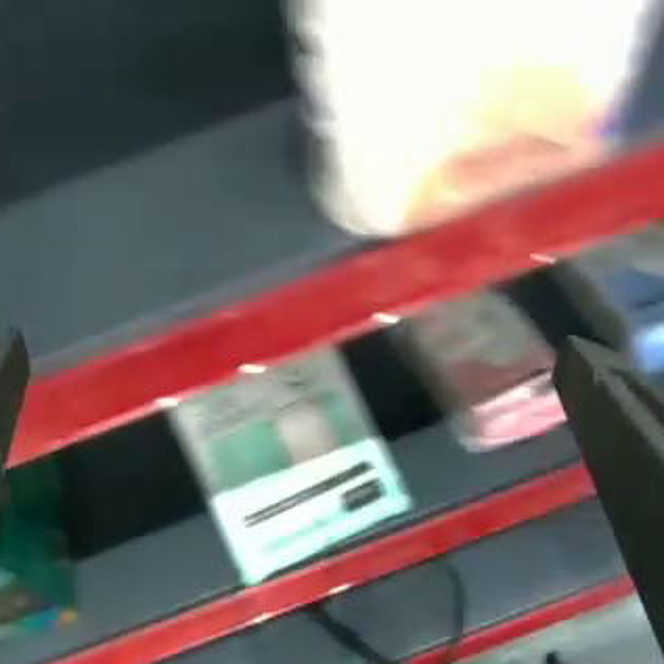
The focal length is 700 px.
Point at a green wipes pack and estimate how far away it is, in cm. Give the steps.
Position in the image: (283, 447)
Edges: (207, 497), (370, 421)
Size in pixels = √((370 - 207)² + (497 - 421)²) = 180 px
True size ≈ 16.9 cm
Depth = focal length × true size / size in pixels = 700 × 16.9 / 180 = 65.7 cm
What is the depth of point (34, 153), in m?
0.454
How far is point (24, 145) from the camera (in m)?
0.462
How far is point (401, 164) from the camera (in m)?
0.318
